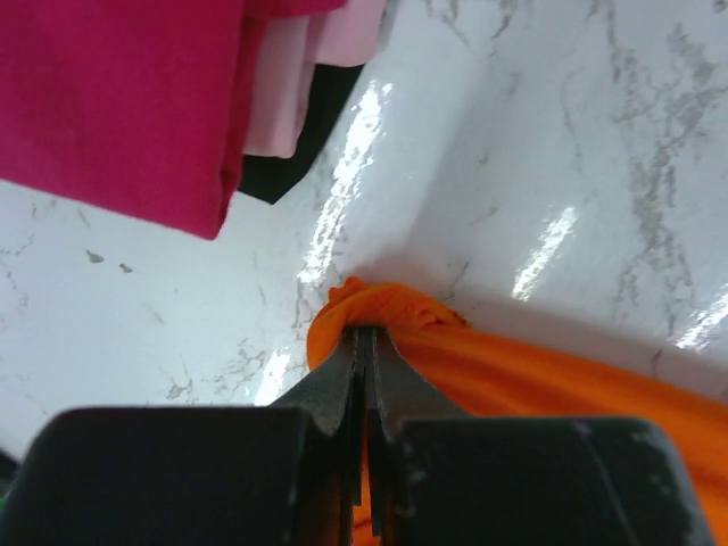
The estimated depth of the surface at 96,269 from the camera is 17.6 centimetres.
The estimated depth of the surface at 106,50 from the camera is 7.9 centimetres.
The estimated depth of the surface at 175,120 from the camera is 8.9 centimetres.
